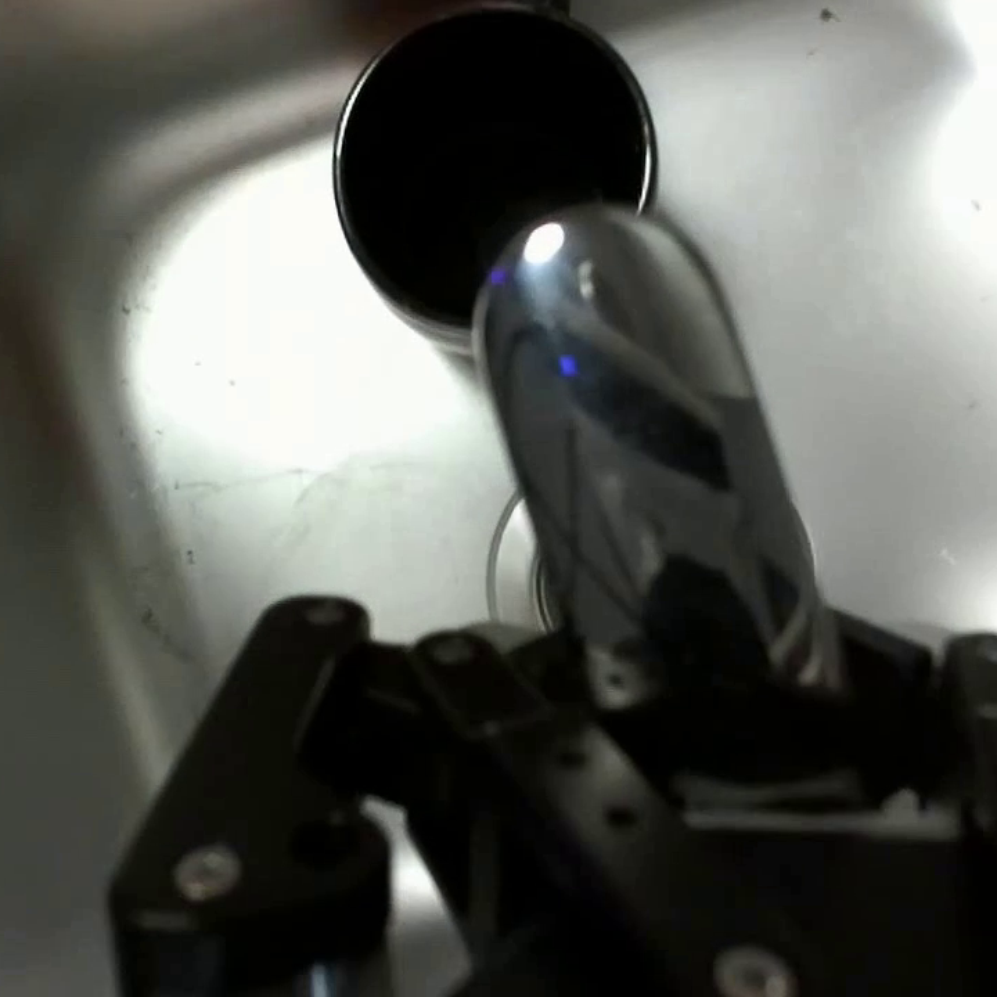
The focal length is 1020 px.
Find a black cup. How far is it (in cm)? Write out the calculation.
Position in the image: (492, 154)
Opposite edges: (356, 259), (613, 48)
Span in the image = sqrt((613 - 356)^2 + (259 - 48)^2) = 333 px
Physical span: about 8.7 cm
Distance = focal length * physical span / span in the image = 1020 * 8.7 / 333 = 26.6 cm
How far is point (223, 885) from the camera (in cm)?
8.4
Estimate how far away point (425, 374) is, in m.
0.380
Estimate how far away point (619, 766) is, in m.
0.096
